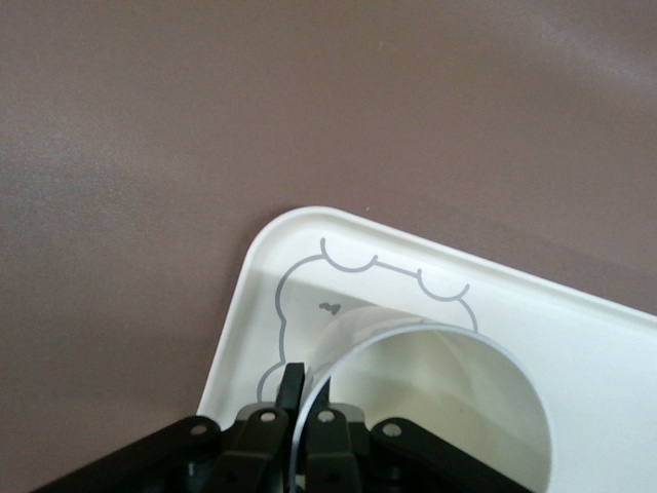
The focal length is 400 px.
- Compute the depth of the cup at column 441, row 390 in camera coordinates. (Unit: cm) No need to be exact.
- roughly 18 centimeters
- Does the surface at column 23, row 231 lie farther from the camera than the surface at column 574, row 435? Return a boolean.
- false
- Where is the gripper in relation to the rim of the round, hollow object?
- The gripper's fingers are on either side of the rim, one inside and one outside.
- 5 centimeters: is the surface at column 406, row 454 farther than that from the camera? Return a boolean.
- true
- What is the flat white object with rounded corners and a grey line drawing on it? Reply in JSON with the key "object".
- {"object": "tray"}
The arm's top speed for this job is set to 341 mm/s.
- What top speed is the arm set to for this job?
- The arm's top speed is set to 341 mm/s.
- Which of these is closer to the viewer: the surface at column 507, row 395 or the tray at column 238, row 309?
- the surface at column 507, row 395
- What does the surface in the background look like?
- It is a plain, smooth brown surface with a slight sheen.
